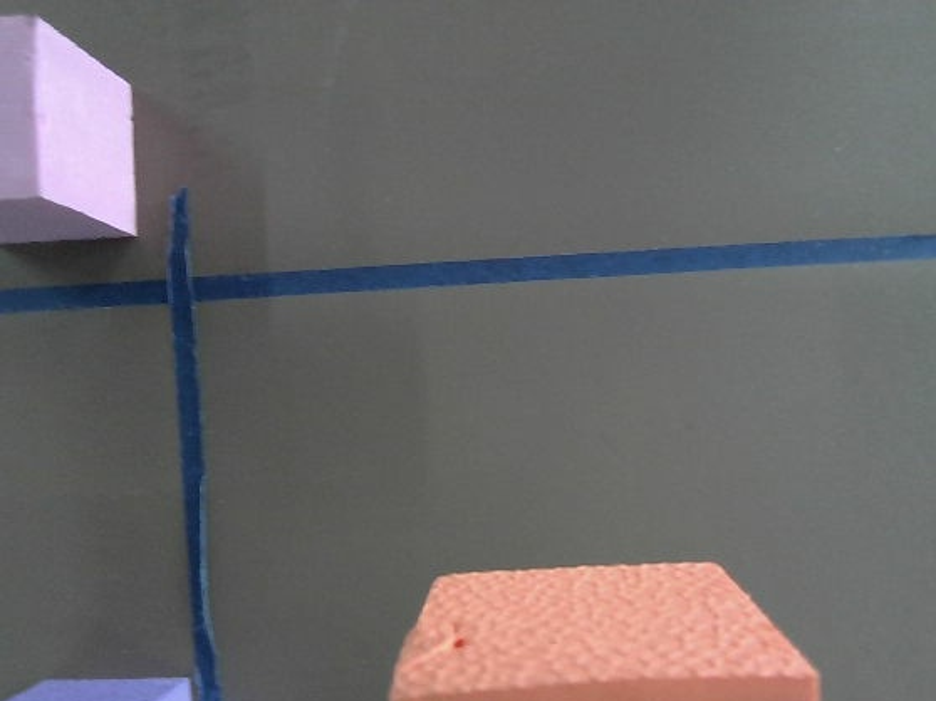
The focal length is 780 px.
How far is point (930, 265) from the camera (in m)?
0.312
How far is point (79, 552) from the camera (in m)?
0.315
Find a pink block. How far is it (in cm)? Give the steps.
Pixel: (64, 104)
Endpoints: (67, 41), (67, 238)
Size in pixels = 238 - 41 = 197 px
True size ~ 7.2 cm
Depth = focal length * true size / size in pixels = 780 * 7.2 / 197 = 28.5 cm
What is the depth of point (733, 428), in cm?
31.2
